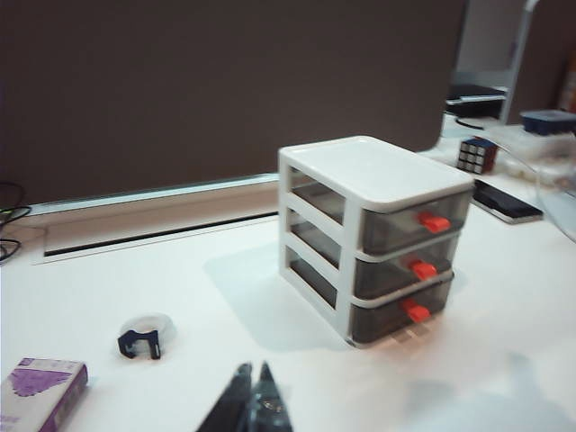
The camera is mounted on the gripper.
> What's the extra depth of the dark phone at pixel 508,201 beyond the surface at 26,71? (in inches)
Approx. 6.7 in.
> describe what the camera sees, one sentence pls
A white desk with a small three-drawer unit with red handles, a purple-and-white box, a clear roll with a black piece, a dark phone and a puzzle cube, with a dark panel behind.
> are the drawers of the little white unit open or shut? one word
Shut
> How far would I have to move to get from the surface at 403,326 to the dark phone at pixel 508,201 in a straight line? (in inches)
Approx. 16.0 in.
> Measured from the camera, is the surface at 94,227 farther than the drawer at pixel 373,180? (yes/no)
Yes.
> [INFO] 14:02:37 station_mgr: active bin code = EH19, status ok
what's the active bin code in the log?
EH19
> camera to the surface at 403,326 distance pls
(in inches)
Approx. 16.5 in.
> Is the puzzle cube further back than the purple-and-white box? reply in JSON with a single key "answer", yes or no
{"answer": "yes"}
